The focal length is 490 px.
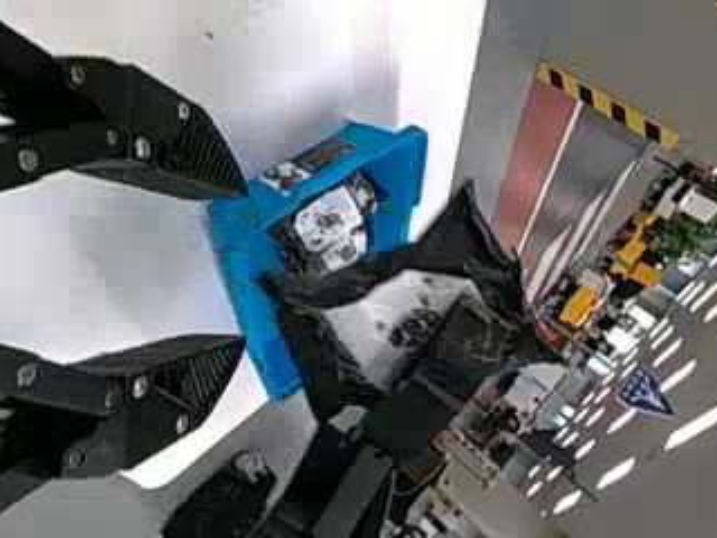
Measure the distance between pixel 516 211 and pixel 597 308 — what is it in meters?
5.168

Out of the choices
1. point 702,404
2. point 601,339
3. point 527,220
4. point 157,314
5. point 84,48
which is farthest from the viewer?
point 601,339

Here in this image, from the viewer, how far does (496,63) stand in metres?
2.202

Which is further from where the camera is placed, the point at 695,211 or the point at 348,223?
the point at 695,211

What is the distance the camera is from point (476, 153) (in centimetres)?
264.3

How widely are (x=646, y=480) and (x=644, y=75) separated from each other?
16.851ft

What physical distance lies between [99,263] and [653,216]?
9.995m

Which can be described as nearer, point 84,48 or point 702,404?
point 84,48

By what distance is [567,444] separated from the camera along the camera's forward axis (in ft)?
23.640

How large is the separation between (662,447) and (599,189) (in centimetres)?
322.4

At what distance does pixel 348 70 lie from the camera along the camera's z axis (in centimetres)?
45.6

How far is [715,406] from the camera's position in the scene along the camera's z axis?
5156 millimetres

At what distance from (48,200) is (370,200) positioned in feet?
0.941

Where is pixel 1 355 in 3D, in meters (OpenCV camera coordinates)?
(-0.067, 0.016, 0.097)

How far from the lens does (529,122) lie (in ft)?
9.542

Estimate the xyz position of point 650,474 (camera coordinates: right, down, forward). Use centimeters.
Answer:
(342.6, 241.0, 536.2)

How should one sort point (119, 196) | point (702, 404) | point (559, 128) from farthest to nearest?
point (702, 404) → point (559, 128) → point (119, 196)

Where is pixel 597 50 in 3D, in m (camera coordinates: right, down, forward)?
(1.132, -1.040, 2.188)

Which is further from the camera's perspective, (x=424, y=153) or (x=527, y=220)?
(x=527, y=220)

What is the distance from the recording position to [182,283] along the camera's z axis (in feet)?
1.569

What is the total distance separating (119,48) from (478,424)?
816.8cm

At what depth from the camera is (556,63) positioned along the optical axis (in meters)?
2.383

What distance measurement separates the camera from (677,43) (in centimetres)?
192.0
